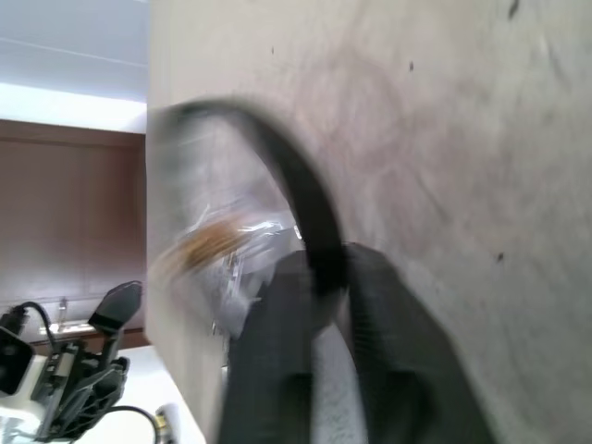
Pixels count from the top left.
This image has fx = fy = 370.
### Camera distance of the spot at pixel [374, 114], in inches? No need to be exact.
6 inches

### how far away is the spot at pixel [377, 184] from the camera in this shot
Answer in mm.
146 millimeters

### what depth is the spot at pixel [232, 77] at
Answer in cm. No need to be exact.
28 centimeters

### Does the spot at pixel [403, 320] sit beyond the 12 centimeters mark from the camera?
no

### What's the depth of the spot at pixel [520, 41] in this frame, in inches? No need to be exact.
4 inches

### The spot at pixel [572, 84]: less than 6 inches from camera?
yes

